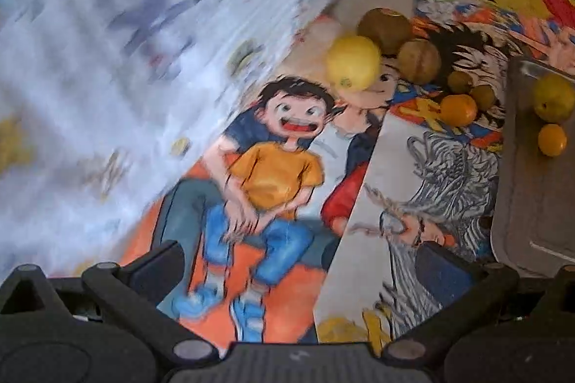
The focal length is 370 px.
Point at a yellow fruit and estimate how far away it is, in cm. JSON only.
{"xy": [352, 59], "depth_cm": 33.4}
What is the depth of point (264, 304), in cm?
23.7
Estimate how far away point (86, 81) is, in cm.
15.0
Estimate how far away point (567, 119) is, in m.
0.34
